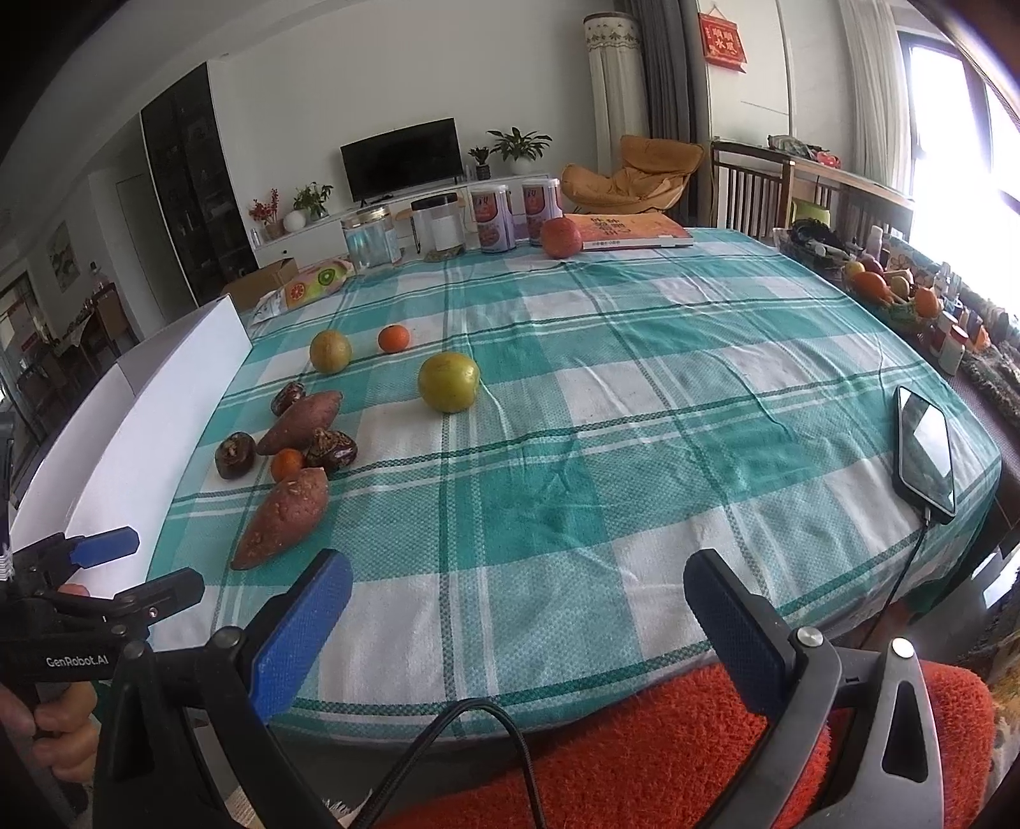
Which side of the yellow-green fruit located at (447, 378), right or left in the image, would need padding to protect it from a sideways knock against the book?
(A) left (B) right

(B) right

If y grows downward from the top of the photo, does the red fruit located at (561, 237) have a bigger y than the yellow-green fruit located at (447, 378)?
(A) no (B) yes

(A) no

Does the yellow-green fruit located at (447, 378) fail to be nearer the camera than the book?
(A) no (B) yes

(A) no

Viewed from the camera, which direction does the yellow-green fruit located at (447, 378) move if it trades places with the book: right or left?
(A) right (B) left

(A) right

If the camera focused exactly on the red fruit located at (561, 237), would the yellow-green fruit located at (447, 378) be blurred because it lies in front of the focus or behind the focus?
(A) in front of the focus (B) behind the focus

(A) in front of the focus

